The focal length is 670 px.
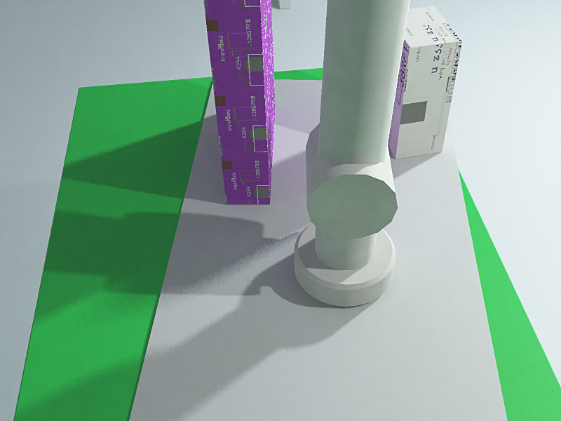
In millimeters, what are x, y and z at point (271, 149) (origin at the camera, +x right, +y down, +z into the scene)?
(-12, -78, 847)

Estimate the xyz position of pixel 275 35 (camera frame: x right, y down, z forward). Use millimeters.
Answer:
(-20, -662, 2524)

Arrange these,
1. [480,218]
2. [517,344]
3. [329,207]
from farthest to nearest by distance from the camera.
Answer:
[480,218], [517,344], [329,207]

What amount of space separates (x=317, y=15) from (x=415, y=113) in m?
1.91

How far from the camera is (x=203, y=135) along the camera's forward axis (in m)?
0.93

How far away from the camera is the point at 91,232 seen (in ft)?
2.62

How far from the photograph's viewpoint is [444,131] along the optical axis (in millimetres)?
864

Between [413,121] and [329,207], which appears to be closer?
[329,207]

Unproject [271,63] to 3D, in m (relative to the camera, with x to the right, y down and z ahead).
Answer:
(-0.012, -0.187, 0.849)

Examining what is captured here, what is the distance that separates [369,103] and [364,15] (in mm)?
79

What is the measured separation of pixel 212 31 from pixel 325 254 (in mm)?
253

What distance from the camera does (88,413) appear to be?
0.63 meters

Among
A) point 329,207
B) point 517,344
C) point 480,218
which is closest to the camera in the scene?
point 329,207

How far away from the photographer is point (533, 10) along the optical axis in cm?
261.6

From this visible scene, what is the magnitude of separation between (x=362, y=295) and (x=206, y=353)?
0.17 meters

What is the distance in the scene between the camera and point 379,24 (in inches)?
19.77

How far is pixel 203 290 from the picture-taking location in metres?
0.73

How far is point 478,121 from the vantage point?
210.5 cm

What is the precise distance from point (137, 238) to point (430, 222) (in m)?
0.35

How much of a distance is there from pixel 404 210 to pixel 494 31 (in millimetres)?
1934

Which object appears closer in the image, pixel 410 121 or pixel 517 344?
pixel 517 344

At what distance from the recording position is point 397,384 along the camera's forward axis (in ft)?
2.09
